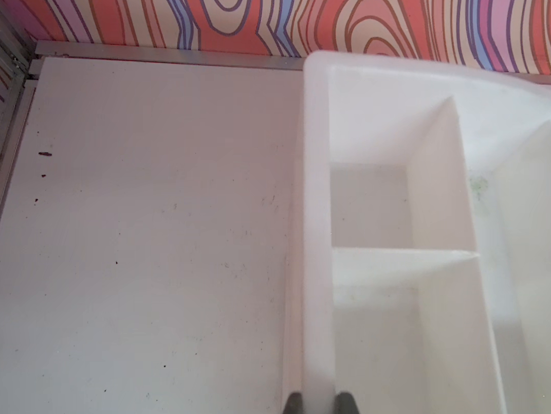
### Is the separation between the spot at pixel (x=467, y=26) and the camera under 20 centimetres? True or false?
false

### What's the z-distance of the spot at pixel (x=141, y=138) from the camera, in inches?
16.8 inches

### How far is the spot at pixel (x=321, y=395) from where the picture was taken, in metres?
0.089 metres

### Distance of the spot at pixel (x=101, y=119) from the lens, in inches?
17.2 inches

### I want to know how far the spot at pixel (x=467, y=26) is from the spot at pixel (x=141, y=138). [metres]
0.437 metres

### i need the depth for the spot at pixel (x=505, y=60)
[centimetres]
47.9 centimetres

